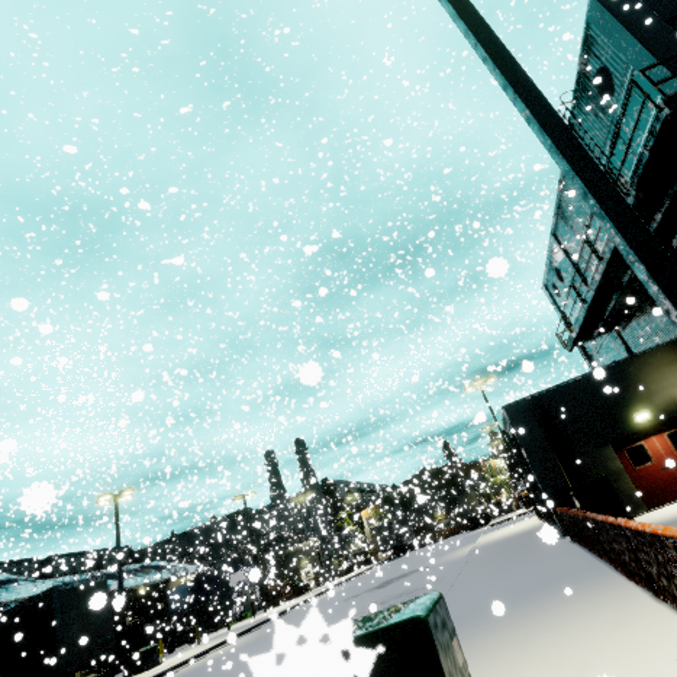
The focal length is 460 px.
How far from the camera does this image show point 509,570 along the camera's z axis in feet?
46.7

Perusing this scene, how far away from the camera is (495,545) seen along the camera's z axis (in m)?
24.1

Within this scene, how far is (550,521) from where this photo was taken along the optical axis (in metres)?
24.2

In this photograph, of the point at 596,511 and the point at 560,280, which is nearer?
the point at 596,511

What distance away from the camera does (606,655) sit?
5344 millimetres

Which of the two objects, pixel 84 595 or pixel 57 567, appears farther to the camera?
pixel 57 567

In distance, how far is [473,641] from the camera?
8.08 metres

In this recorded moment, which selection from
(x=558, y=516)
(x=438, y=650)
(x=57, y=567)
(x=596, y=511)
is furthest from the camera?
(x=57, y=567)

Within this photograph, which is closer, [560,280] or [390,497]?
[560,280]

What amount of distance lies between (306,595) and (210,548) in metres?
13.1

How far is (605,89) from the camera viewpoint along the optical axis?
1602 centimetres

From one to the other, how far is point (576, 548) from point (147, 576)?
4511 centimetres

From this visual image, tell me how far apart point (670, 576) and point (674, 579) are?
0.45 ft

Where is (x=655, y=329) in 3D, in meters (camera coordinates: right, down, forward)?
(14.99, -0.51, 21.19)

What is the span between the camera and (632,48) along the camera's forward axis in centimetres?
1336

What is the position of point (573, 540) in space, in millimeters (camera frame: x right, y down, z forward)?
(7442, 6224, 14998)

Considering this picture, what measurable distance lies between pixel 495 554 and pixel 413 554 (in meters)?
39.2

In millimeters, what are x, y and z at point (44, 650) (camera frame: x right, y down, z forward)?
(-10507, 11032, 18541)

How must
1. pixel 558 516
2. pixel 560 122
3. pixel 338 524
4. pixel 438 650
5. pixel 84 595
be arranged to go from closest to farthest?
pixel 560 122
pixel 438 650
pixel 558 516
pixel 84 595
pixel 338 524

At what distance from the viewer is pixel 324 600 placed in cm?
3576

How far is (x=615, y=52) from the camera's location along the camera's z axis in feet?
47.8

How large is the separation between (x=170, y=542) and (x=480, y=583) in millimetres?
51379

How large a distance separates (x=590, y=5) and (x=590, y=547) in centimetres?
1685
